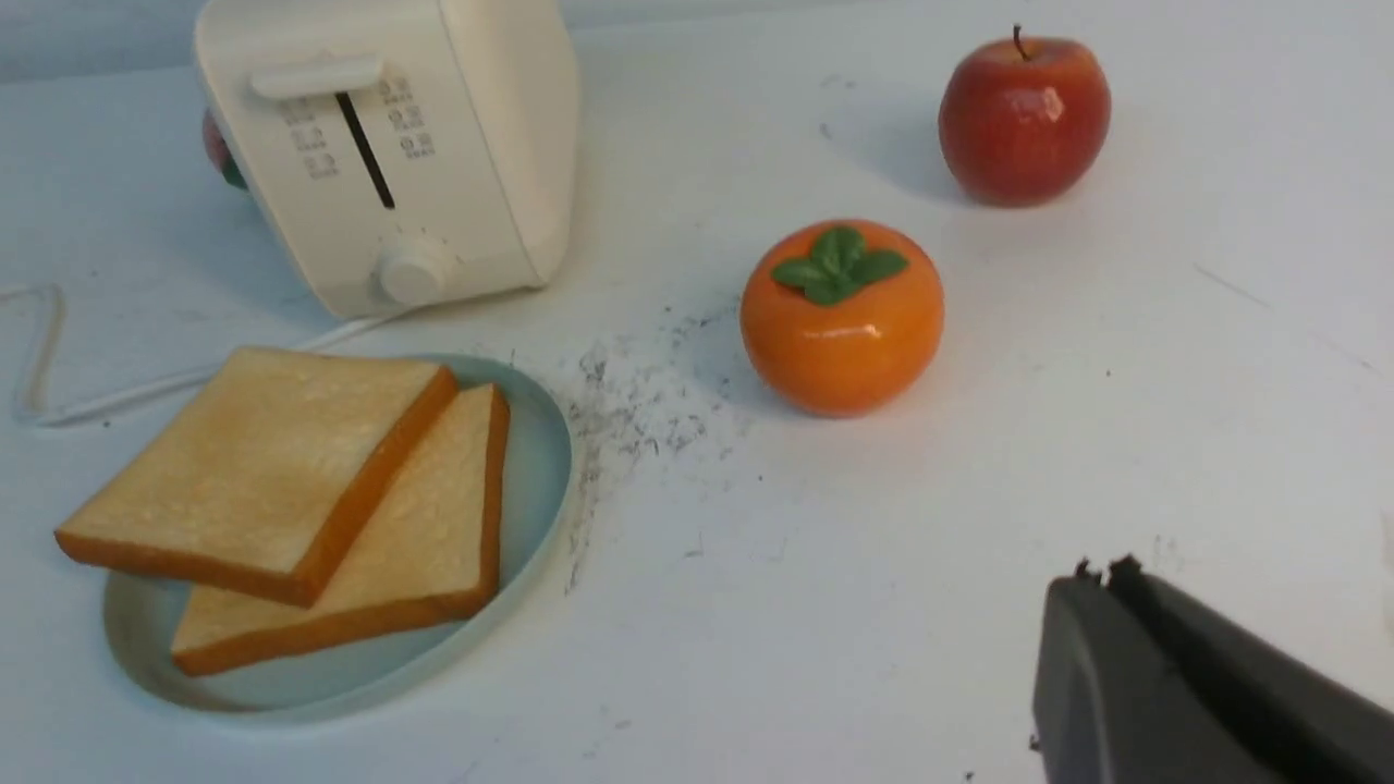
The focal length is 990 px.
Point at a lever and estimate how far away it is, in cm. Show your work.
Pixel: (316, 78)
Opposite edges: (249, 86), (382, 70)
Size in pixels = √((382 - 249)² + (86 - 70)²) = 134 px
True size ≈ 5.6 cm
Depth = focal length · true size / size in pixels = 990 · 5.6 / 134 = 41.4 cm
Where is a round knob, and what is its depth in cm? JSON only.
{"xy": [414, 273], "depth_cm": 45.7}
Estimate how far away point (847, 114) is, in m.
0.60
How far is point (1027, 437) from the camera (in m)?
0.38
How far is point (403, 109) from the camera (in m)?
0.42
